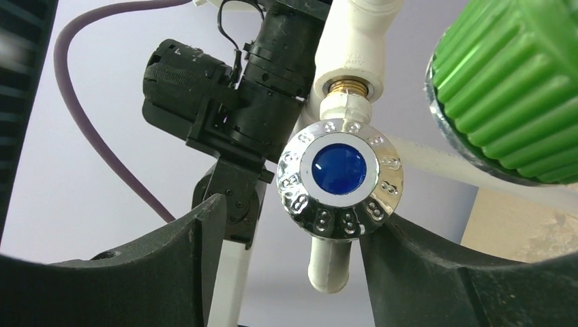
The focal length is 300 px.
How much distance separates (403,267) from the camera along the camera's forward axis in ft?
0.283

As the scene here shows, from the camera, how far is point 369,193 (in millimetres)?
98

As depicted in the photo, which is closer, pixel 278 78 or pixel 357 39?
pixel 357 39

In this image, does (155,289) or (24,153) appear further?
(24,153)

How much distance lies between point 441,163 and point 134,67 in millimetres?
573

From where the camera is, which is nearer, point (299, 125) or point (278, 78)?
point (278, 78)

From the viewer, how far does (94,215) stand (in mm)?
605

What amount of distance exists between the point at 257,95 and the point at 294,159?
0.458 feet

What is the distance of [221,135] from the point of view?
0.779 ft

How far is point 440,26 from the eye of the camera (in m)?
0.590

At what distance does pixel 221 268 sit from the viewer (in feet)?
0.909

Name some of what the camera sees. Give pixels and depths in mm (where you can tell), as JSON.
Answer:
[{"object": "green faucet", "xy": [507, 82]}, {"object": "spout", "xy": [329, 269]}, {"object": "brass thread", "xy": [347, 88]}, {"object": "white faucet", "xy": [340, 178], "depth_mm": 101}]

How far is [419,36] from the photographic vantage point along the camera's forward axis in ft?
1.941

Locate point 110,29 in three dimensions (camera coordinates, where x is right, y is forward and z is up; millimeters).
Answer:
(-355, 565, 268)

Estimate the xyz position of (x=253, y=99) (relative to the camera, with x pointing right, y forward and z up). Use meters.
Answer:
(-0.032, 0.232, 0.054)

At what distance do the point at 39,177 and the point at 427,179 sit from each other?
0.796 meters

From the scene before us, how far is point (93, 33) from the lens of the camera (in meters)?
0.565

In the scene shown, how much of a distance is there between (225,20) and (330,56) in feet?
1.689
